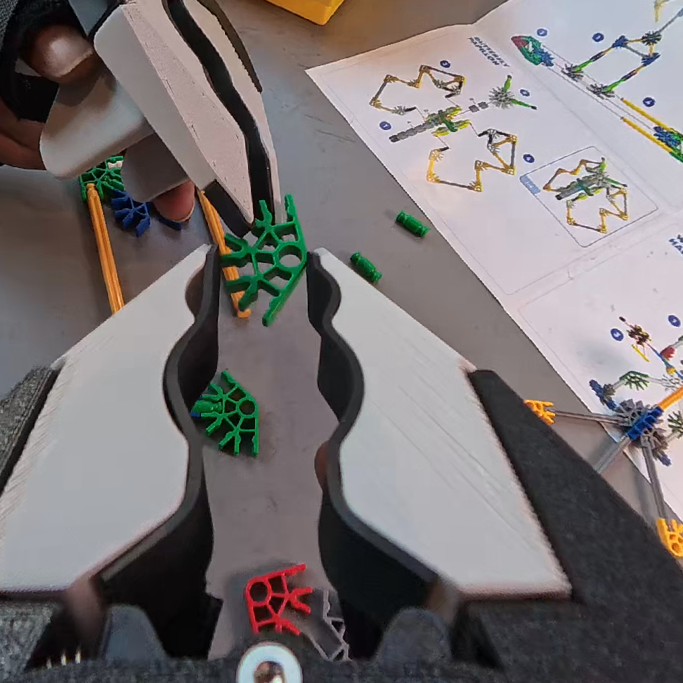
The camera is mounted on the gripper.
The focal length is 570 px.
The distance between the lens and the spot at pixel (504, 545) is 7.2 cm.
Relative to the camera, the spot at pixel (568, 142) sits at a depth of 36.7 cm.
Of the pair the spot at pixel (179, 228) and the spot at pixel (348, 567), the one farther out is the spot at pixel (179, 228).
